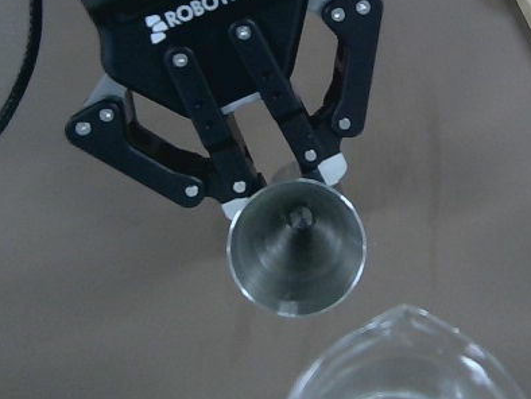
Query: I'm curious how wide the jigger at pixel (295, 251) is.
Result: 4.8 cm.
